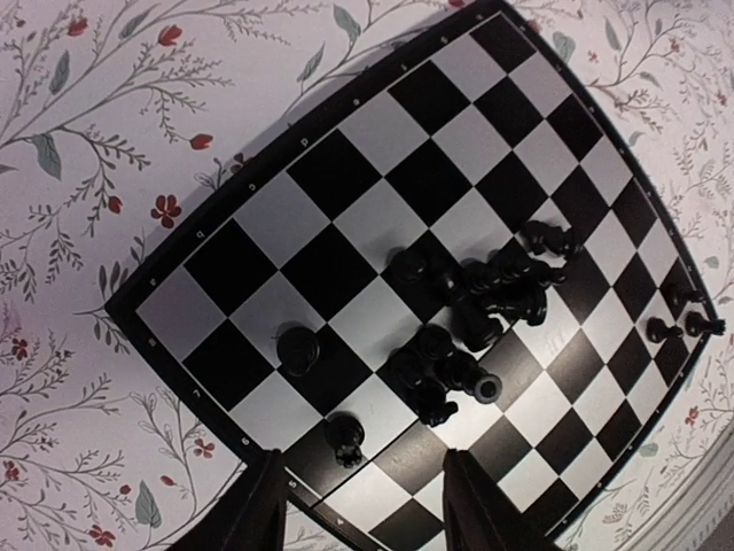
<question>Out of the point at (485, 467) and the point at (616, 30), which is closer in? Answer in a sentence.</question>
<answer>Between the point at (485, 467) and the point at (616, 30), the one closer to the camera is the point at (485, 467).</answer>
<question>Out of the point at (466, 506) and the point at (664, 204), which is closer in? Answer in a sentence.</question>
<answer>Between the point at (466, 506) and the point at (664, 204), the one closer to the camera is the point at (466, 506).</answer>
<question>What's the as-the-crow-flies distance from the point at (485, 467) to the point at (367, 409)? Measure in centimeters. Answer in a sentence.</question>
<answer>The actual distance between the point at (485, 467) and the point at (367, 409) is close to 7.4 cm.</answer>
